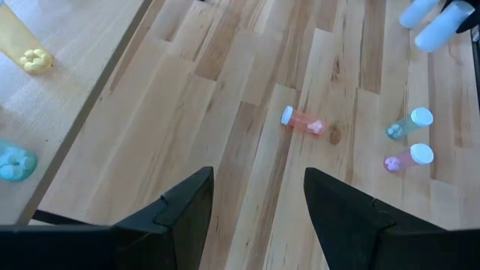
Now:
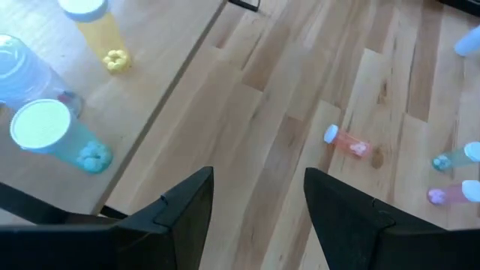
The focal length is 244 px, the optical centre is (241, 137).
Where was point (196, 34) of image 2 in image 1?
[123, 25]
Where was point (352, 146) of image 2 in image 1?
[309, 125]
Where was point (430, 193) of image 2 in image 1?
[386, 161]
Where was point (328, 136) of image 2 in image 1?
[285, 118]
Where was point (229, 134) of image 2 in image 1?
[186, 127]
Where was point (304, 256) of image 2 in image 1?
[271, 238]
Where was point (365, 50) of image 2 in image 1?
[316, 30]
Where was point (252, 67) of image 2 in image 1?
[204, 58]
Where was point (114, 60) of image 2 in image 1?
[31, 60]
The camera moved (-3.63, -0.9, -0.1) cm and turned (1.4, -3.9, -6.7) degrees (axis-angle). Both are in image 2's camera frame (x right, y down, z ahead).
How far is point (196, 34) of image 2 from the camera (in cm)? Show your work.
Match in image 1: (123, 25)
Lens distortion: small
Corrected for the turn = (123, 25) rotated by (-1.4, 3.9, 6.7) degrees = (157, 24)
Parallax in x = 157 - 196 = -39 px
Pixels from centre = 157 - 241 = -84 px
Depth = (focal length · move right - pixels from centre · move ahead) / parallax = (244 · (-3.63) - (-84) · (-0.1)) / (-39) = (-885.72 - 8.4) / (-39) = -894.12 / (-39) = 22.9 cm
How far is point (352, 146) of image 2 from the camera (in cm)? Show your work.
Match in image 1: (309, 125)
Lens distortion: small
Corrected for the turn = (309, 125) rotated by (-1.4, 3.9, 6.7) degrees = (328, 140)
Parallax in x = 328 - 352 = -24 px
Pixels from centre = 328 - 241 = 87 px
Depth = (focal length · move right - pixels from centre · move ahead) / parallax = (244 · (-3.63) - 87 · (-0.1)) / (-24) = (-885.72 - (-8.7)) / (-24) = -877.02 / (-24) = 36.5 cm
